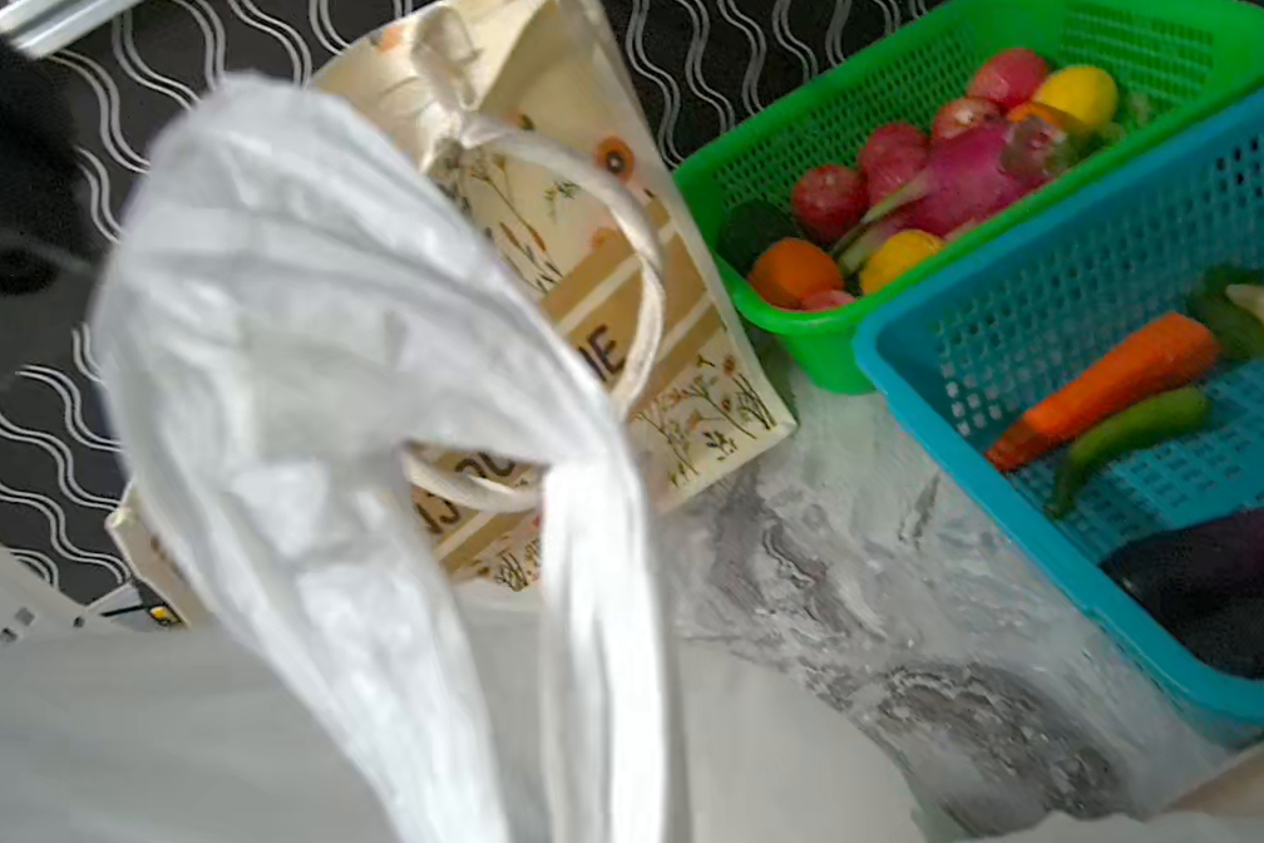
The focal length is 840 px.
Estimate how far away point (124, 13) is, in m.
0.55
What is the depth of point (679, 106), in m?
0.70
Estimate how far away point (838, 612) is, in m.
0.47
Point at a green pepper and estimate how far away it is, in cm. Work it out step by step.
Location: (1171, 413)
Endpoints: (1053, 487), (1202, 392)
Apparent size = sqrt((1202 - 1053)^2 + (487 - 392)^2) = 177 px
Actual size ≈ 9.1 cm
Distance = focal length * actual size / apparent size = 840 * 9.1 / 177 = 43.2 cm
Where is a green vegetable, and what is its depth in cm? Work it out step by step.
Location: (1247, 339)
Endpoints: (1212, 267), (1253, 357)
Apparent size = sqrt((1253 - 1212)^2 + (357 - 267)^2) = 99 px
Actual size ≈ 5.5 cm
Distance = focal length * actual size / apparent size = 840 * 5.5 / 99 = 46.7 cm
